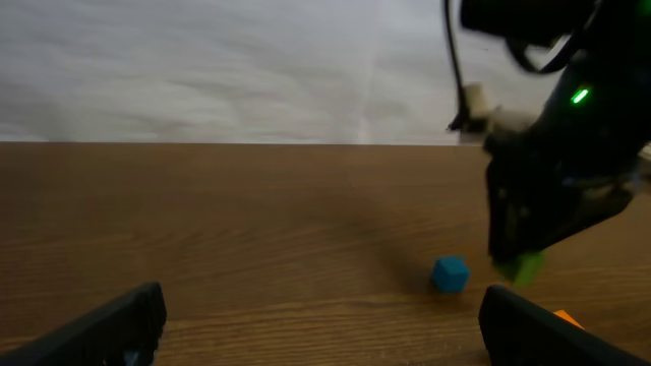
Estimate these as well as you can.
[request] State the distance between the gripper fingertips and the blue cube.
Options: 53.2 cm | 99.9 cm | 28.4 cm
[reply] 28.4 cm
